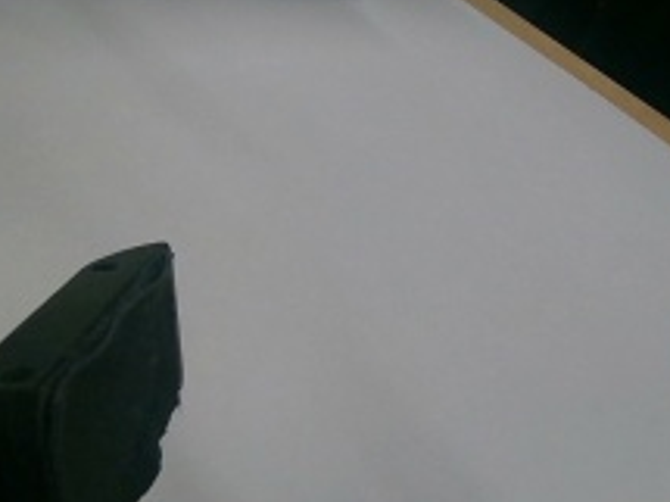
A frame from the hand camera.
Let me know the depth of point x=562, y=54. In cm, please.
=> 55.0 cm
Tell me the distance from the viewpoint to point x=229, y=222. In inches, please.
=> 10.0 in
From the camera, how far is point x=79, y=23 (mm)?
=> 325 mm
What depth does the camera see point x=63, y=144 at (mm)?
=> 259 mm
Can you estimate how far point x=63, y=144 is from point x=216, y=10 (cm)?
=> 15.5 cm
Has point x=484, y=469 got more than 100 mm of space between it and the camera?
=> yes
